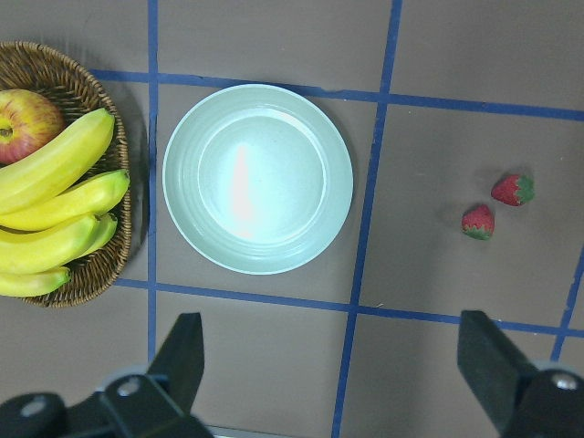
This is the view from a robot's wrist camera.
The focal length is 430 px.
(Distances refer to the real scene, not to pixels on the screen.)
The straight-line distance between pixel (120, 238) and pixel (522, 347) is 468 mm.
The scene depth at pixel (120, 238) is 454 mm.
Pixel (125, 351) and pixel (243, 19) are 413 mm apart.
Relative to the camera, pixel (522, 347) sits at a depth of 493 mm.
